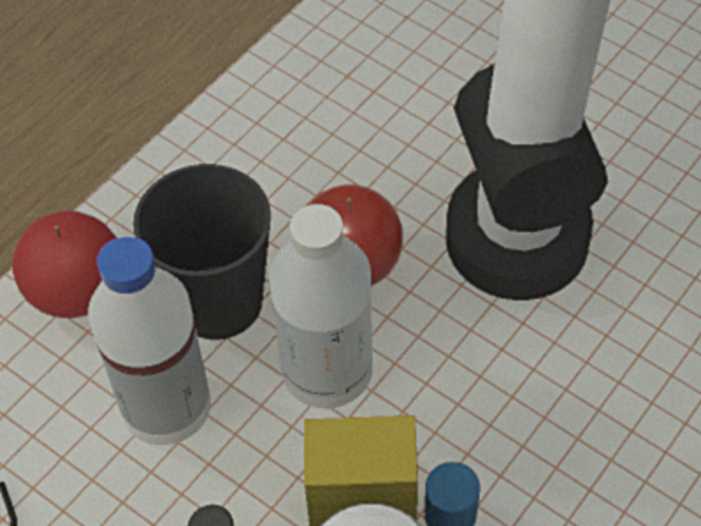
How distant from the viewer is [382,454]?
2.636 ft

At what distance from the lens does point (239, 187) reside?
92.4cm

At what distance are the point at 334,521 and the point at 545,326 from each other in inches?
9.93

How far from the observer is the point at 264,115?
107.2 centimetres

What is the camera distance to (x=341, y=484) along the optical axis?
2.608 ft

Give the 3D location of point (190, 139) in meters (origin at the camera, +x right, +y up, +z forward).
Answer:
(-0.119, 0.092, 1.060)

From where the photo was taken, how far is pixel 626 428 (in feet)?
3.012

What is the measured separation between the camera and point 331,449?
80.6 cm

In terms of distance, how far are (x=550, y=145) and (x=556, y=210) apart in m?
0.058

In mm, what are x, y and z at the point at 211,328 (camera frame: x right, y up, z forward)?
(-92, -43, 946)

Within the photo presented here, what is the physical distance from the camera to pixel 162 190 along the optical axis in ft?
3.015

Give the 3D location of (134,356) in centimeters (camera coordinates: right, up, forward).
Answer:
(-12.4, -5.4, 82.5)

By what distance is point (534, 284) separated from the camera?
3.127 ft

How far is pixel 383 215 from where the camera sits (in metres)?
0.942
